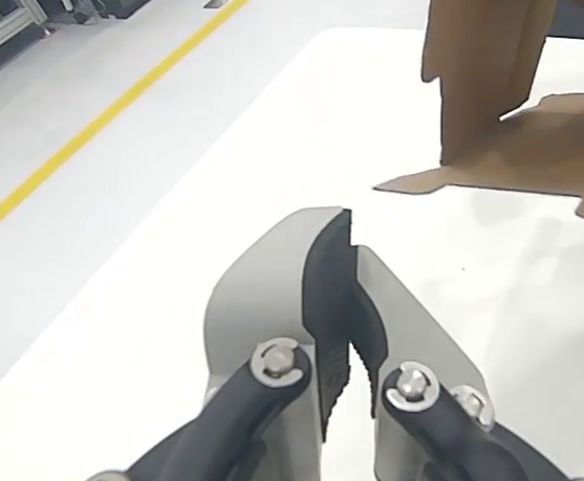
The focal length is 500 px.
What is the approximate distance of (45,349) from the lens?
1.579ft

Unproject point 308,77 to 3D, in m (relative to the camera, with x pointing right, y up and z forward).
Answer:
(0.022, 0.209, 0.646)

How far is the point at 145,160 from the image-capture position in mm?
1805

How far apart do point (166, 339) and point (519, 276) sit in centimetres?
30.0

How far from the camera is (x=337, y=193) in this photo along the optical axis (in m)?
0.495

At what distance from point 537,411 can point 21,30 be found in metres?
3.400

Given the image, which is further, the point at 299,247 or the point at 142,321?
the point at 142,321

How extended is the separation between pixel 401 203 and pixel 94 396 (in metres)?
0.314

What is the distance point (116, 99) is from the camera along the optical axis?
85.33 inches

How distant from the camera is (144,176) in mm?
1750

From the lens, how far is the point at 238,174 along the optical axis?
22.10 inches

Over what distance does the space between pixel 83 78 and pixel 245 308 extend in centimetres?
260.0

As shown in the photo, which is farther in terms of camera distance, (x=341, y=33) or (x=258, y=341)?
(x=341, y=33)

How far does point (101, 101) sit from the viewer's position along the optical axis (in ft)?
7.207

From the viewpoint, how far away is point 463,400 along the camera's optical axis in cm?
8.3

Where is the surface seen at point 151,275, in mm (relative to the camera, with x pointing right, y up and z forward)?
(-136, -34, 501)

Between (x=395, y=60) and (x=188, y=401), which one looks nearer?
(x=188, y=401)
